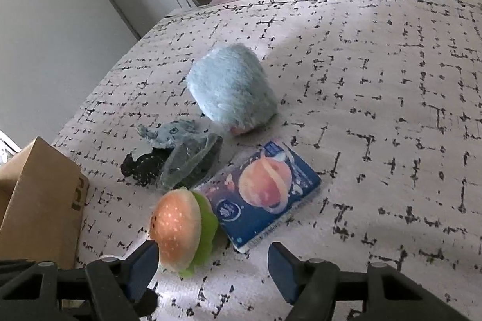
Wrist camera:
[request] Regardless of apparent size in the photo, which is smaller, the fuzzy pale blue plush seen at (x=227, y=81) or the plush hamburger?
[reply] the plush hamburger
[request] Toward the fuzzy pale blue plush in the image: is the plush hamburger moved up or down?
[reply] up
